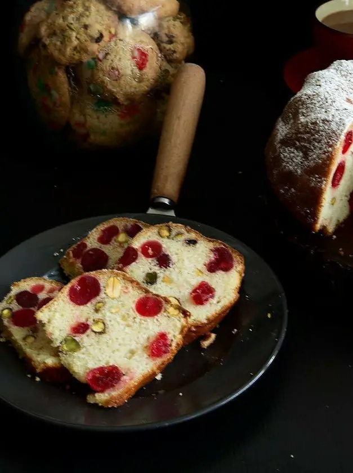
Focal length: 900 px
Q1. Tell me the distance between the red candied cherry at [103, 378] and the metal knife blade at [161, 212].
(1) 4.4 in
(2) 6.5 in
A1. 2

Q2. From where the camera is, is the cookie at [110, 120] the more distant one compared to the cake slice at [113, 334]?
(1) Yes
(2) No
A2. 1

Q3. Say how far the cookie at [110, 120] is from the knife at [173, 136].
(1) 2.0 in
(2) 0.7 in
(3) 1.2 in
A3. 1

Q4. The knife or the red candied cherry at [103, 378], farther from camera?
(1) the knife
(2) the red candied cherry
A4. 1

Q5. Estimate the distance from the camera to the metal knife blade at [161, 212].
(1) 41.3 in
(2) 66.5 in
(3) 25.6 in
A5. 3

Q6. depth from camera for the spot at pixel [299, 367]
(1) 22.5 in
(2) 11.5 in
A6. 1

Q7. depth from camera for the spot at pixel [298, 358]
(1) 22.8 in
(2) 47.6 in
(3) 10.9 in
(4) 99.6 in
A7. 1

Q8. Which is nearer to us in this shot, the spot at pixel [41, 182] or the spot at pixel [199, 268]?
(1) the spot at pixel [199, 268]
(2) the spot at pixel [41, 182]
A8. 1

